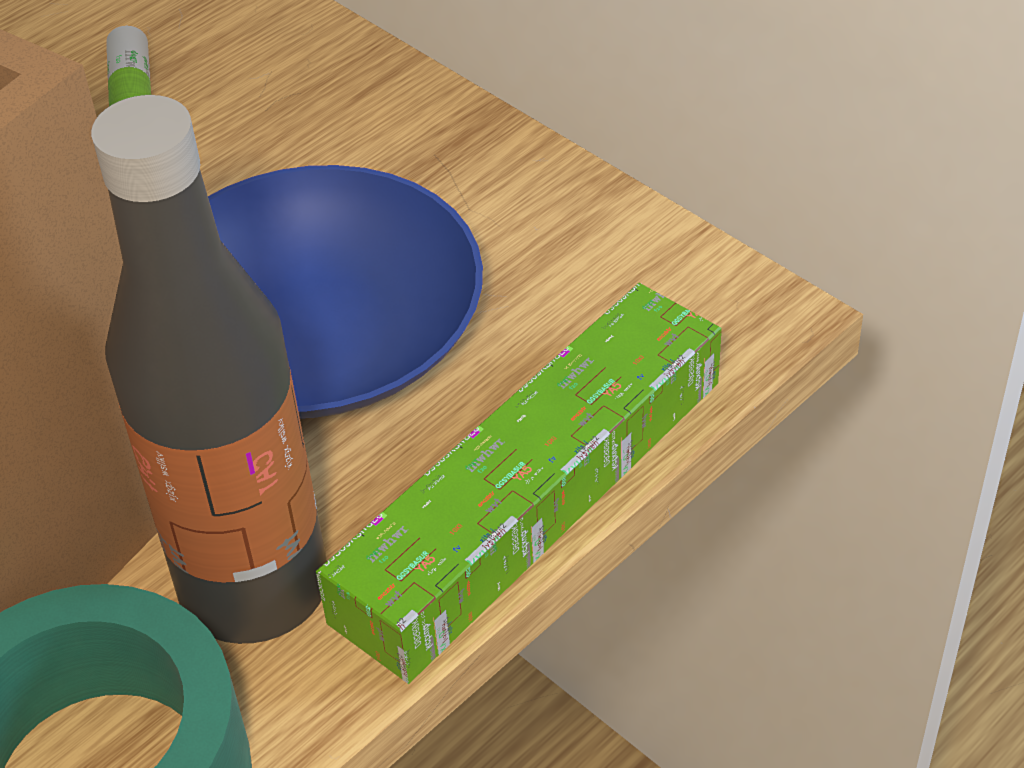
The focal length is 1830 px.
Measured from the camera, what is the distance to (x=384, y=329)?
80.8 centimetres

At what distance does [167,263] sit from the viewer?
0.574 m

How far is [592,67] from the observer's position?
42.76 inches

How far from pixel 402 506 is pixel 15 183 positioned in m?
0.197

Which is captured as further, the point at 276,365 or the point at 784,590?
the point at 784,590

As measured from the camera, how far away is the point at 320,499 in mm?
750

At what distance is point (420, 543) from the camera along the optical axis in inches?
27.07

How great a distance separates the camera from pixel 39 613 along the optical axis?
658mm

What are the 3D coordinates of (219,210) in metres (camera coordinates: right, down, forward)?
(-0.132, -0.079, 0.830)

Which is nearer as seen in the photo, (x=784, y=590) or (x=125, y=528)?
(x=125, y=528)

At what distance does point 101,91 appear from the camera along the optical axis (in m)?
0.937

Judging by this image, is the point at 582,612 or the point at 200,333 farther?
the point at 582,612

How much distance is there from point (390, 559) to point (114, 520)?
114 mm

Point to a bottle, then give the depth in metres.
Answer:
(205,388), 0.600 metres

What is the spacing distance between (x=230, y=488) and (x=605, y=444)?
16.1cm

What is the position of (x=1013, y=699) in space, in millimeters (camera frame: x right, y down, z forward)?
(441, 278, 1613)

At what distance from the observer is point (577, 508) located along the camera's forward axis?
73.1 centimetres

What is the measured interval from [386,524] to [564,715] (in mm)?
962
